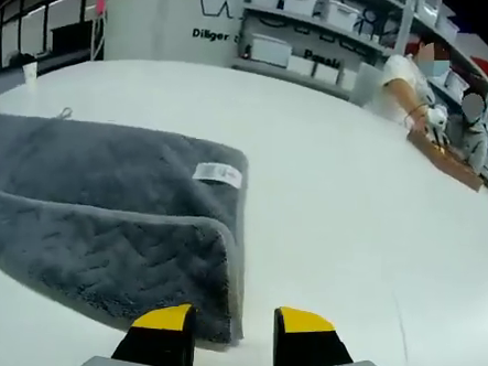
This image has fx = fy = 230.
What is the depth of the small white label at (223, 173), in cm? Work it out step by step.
Physical size ≈ 5.0 cm
Edge pixels: (197, 168), (242, 178)
Size in pixels = √((242 - 197)² + (178 - 168)²) = 46 px
Distance from the camera = focal length · physical size / size in pixels = 230 · 5.0 / 46 = 25.0 cm
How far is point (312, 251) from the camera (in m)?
0.20
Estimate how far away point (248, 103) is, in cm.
51.9
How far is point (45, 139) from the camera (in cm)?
26.5
